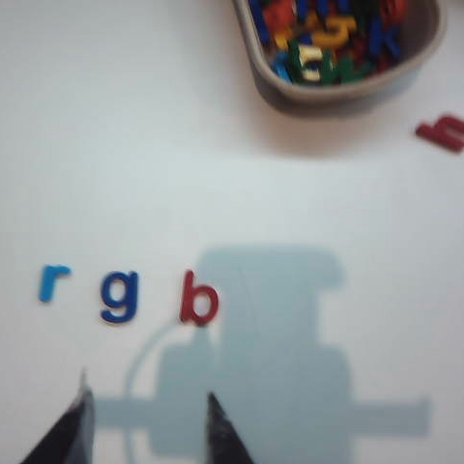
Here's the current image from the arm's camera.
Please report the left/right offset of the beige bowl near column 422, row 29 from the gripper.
Right by 5.8 inches.
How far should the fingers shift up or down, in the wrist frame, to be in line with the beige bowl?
Up by 1.8 inches.
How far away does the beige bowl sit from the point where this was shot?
10.6 inches.
